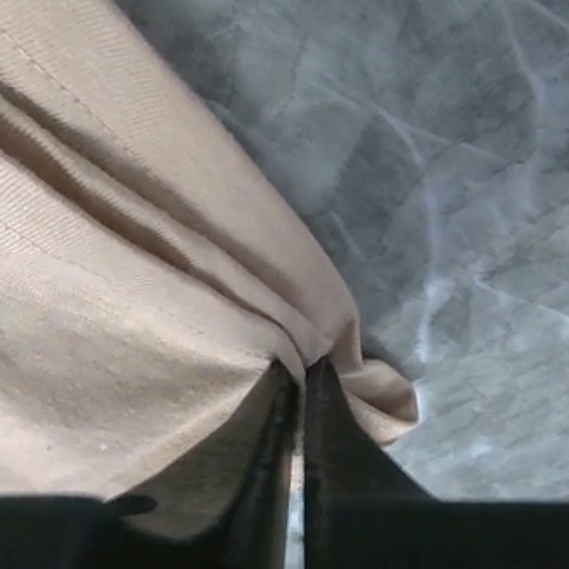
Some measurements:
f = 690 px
From the jaws, how far left or right is the tan cloth located at (30, 274)? (Unit: cm)
Left 4.5cm
Depth to the tan cloth located at (30, 274), please. (Unit: cm)
11.6cm
